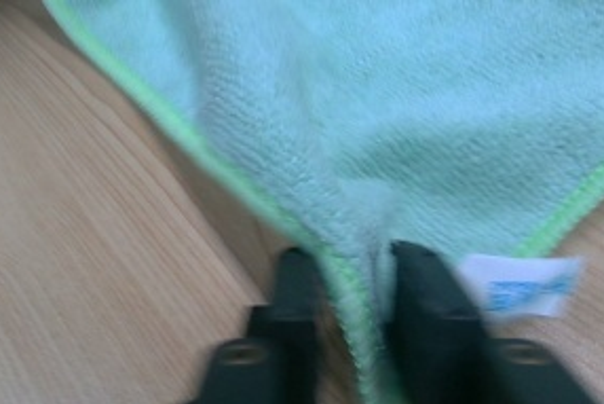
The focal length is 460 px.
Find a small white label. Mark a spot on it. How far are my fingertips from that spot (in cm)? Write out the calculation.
Where the fingertips would meet: at (352, 280), depth ≈ 11.2 cm
Small white label: at (520, 288), depth ≈ 9.3 cm
Ahead = object depth − fingertip depth = 9.3 − 11.2 = -1.9 cm
Right of the fingertips ≈ 3.3 cm
Down from the fingertips ≈ 0.1 cm
Straight-line distance = √(ahead² + right² + down²) = √((-1.9)² + 3.3² + 0.1²) = 3.8 cm
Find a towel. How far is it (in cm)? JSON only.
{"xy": [440, 123], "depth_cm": 11.8}
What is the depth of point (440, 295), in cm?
7.6
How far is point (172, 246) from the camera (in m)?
0.135
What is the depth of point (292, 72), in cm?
13.3
